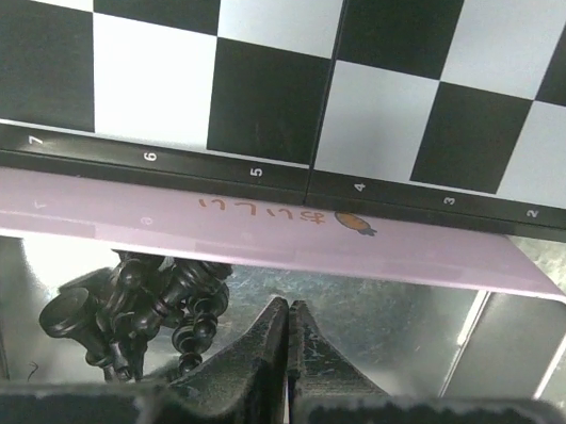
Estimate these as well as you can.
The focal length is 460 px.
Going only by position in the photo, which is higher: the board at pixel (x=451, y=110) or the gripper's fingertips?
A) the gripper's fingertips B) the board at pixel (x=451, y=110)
B
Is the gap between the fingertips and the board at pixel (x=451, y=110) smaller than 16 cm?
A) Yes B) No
A
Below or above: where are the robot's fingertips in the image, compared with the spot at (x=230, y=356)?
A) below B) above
B
